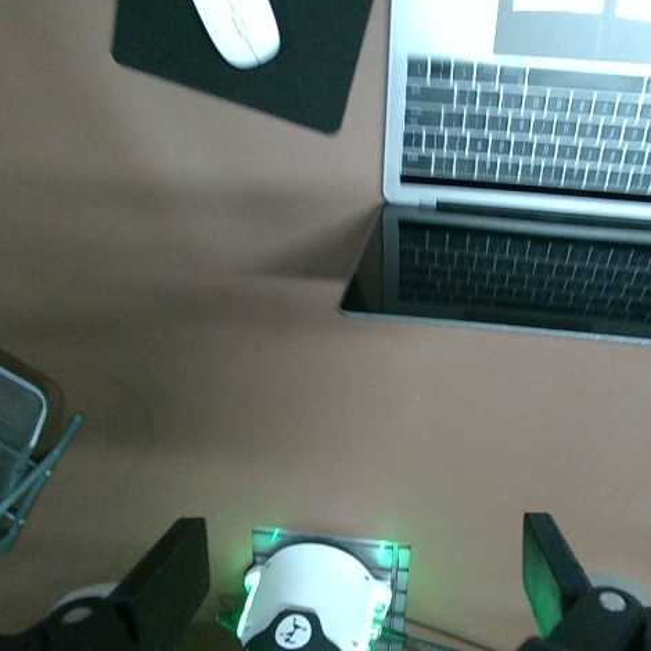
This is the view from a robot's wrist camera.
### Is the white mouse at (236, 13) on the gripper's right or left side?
left

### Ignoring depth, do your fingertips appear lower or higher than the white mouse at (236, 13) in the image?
lower

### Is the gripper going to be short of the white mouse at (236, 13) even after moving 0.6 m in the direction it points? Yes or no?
no

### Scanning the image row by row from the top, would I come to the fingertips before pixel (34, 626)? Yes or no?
yes

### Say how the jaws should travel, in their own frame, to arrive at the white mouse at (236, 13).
left 0.121 m, up 0.285 m, forward 0.282 m

